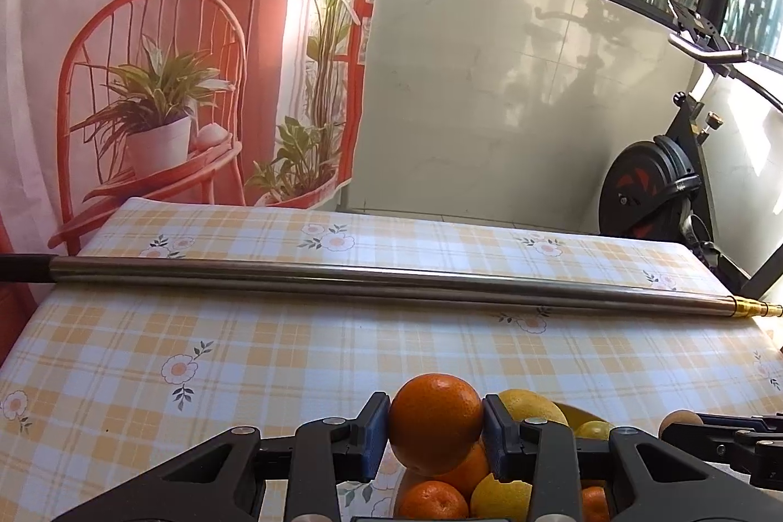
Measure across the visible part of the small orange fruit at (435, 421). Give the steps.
Actual size ≈ 3.5 cm
Opposite edges: (435, 374), (435, 475)
Apparent size = 475 − 374 = 101 px
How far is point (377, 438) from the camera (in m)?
0.114
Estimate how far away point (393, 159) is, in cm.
138.3
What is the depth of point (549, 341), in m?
0.383
